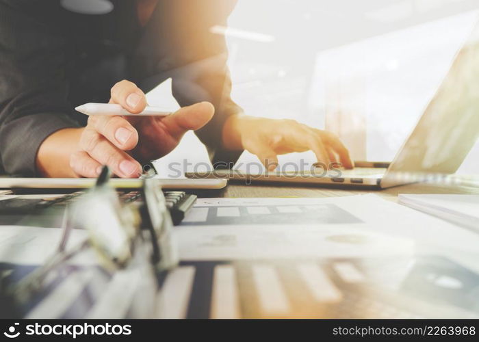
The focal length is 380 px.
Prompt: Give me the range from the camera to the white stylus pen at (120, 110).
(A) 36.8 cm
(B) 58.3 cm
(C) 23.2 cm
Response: (B)

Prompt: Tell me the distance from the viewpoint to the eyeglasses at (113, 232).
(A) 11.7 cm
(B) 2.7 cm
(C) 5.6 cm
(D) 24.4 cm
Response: (D)

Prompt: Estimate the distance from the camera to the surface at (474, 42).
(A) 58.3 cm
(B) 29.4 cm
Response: (A)

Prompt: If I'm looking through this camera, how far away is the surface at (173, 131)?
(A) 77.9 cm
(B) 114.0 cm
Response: (A)

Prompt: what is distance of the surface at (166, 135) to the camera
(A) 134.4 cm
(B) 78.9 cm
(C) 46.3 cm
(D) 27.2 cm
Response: (B)

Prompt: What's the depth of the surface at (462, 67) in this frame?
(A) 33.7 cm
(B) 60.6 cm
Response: (B)

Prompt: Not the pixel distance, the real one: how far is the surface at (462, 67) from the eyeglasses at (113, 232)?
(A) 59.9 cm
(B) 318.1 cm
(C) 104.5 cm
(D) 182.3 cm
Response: (A)

